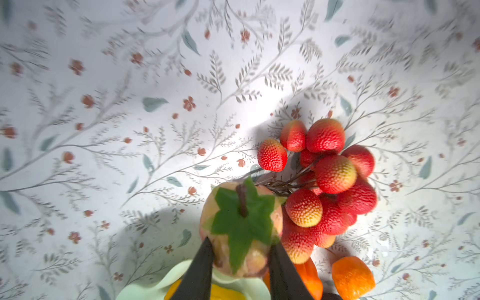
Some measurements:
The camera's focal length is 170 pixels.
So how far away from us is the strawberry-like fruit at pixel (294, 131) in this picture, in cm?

Around 19.9cm.

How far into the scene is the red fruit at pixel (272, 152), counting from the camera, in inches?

7.8in or so.

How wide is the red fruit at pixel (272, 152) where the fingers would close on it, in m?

About 0.035m.

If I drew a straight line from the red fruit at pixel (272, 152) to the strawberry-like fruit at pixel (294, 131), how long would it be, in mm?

Approximately 34mm.

